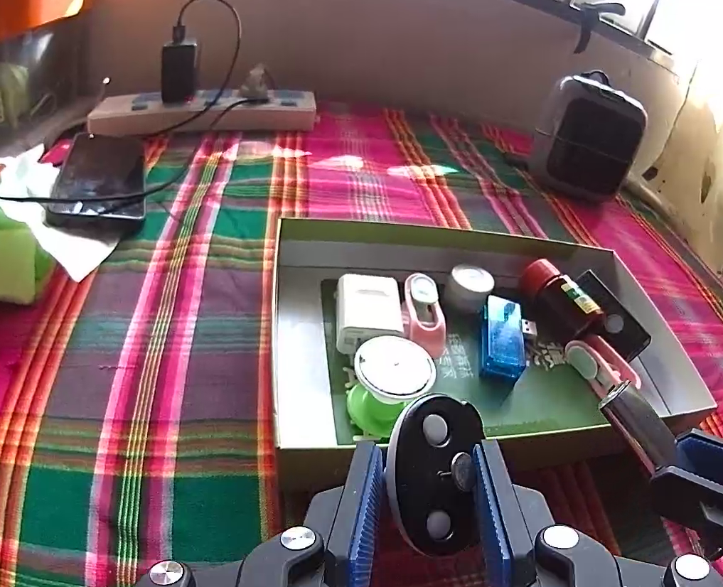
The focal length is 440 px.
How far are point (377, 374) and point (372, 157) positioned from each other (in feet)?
0.978

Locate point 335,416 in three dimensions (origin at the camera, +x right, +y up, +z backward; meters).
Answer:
(-0.013, -0.055, -0.192)

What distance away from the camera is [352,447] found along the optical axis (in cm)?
14.4

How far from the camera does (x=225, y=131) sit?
1.397ft

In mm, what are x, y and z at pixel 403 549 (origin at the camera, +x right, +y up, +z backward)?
(14, -101, -152)

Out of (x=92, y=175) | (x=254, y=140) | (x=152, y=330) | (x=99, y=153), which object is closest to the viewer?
(x=152, y=330)

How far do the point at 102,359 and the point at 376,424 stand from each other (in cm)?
14.6

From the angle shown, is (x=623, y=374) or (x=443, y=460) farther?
(x=623, y=374)

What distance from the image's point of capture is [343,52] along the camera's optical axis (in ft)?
1.734

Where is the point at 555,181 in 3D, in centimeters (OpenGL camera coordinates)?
(20.8, 12.8, -43.8)

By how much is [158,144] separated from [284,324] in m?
0.282

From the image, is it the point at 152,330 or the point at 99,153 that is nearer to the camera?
the point at 152,330

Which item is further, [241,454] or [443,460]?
[241,454]

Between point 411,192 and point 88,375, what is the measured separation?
0.939 feet

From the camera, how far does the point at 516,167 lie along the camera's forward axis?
1.578 ft

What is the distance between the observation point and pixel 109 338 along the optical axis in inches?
8.22

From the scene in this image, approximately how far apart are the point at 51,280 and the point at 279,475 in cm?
20.4

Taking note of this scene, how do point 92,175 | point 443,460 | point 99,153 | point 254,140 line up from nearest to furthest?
point 443,460
point 92,175
point 99,153
point 254,140

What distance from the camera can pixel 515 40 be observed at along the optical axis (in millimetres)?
515

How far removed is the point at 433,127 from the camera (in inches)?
20.75

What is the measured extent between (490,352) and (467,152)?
33.5 centimetres

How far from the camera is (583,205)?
44.2 centimetres

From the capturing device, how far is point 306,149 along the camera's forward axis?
412 millimetres
